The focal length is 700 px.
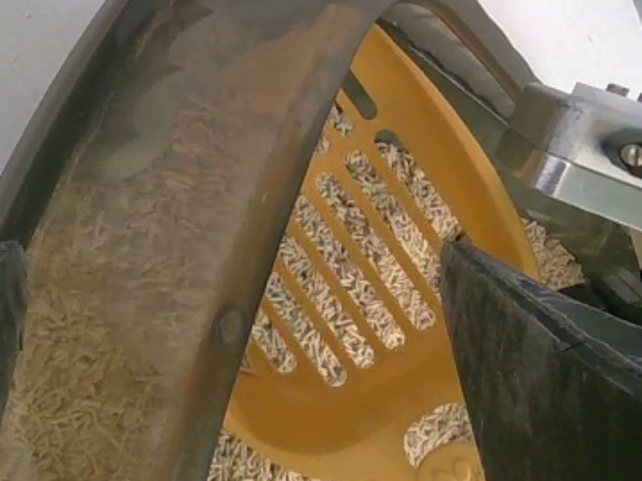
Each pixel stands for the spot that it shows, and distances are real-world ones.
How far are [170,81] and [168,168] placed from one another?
2.1cm

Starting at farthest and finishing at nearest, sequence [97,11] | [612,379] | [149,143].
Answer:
[97,11] > [149,143] > [612,379]

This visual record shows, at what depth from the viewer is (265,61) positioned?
143 millimetres

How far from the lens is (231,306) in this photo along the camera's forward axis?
133 mm

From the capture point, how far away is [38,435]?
137 mm

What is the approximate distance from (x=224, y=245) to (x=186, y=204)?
13mm

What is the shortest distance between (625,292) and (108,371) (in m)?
0.135

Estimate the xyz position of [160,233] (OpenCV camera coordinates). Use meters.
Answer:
(-0.033, -0.001, 0.142)

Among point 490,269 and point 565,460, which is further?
point 490,269

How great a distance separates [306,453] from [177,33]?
126mm

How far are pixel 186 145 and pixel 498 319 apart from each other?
0.070 meters

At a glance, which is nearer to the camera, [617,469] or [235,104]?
[617,469]

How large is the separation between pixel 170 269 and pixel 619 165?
0.329 feet

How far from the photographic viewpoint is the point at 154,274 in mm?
140

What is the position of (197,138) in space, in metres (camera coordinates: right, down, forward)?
(-0.026, -0.021, 0.143)

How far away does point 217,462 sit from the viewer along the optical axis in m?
0.245

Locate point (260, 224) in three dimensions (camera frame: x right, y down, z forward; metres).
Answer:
(-0.012, -0.003, 0.135)

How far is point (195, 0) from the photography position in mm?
158

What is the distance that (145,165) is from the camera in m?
0.147

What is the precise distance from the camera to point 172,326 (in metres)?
0.134

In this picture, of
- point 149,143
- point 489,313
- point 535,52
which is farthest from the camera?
point 535,52

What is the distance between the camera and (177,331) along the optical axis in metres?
0.133

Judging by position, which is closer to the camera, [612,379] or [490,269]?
[612,379]
